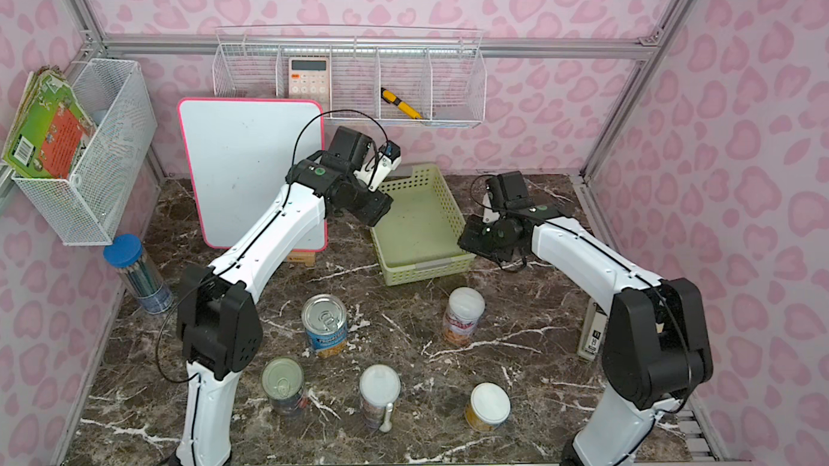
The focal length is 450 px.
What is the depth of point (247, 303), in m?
0.509
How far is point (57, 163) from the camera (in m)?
0.764
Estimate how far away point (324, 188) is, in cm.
63.5
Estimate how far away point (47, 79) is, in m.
0.719
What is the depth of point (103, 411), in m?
0.848
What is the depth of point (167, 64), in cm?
103.0
